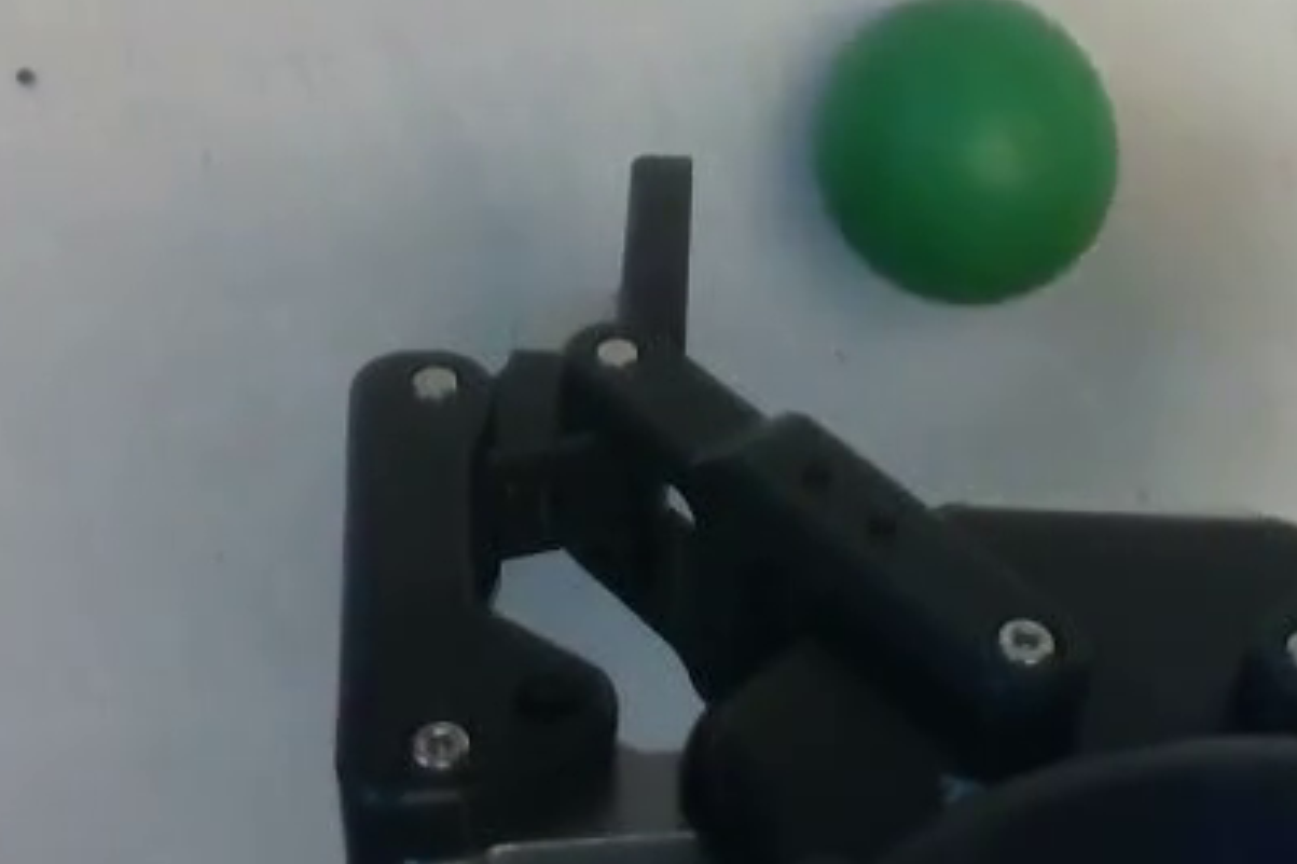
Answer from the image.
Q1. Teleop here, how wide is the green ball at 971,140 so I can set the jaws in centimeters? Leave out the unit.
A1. 4.1

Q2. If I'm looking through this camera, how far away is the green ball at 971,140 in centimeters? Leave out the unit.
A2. 25.9

